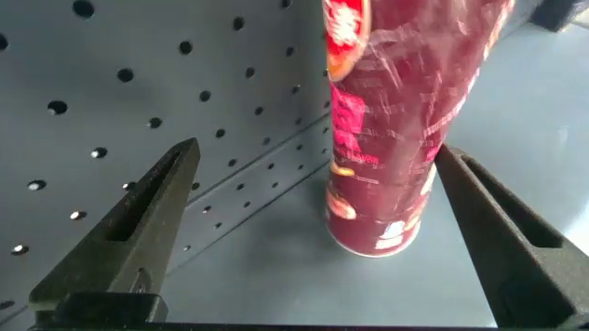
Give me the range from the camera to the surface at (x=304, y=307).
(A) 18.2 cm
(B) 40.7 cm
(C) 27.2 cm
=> A
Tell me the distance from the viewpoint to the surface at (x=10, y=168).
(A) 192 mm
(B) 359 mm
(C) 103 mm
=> C
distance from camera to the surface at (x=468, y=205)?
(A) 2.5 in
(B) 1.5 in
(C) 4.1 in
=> C
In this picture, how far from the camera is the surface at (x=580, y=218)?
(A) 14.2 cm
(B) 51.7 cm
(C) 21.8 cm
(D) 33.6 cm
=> C
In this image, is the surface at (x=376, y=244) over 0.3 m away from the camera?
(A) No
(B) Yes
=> A
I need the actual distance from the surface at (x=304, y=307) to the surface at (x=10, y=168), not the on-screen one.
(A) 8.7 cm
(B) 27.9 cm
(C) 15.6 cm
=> C
